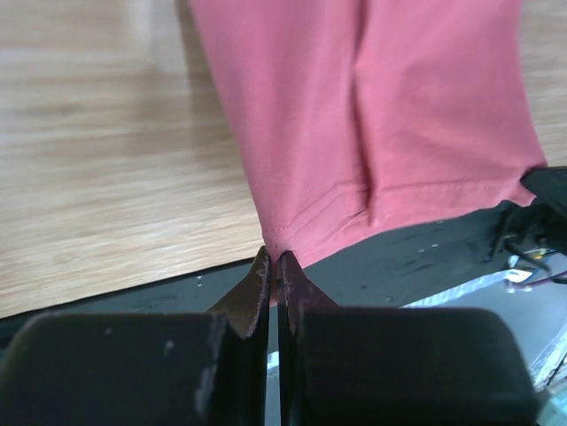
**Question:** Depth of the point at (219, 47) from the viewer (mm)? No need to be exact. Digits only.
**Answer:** 176

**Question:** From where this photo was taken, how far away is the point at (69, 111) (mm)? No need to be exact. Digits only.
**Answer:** 165

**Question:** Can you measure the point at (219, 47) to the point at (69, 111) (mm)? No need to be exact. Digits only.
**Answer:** 79

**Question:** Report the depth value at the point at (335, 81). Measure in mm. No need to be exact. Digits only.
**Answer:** 214

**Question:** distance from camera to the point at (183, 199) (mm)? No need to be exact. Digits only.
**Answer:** 211

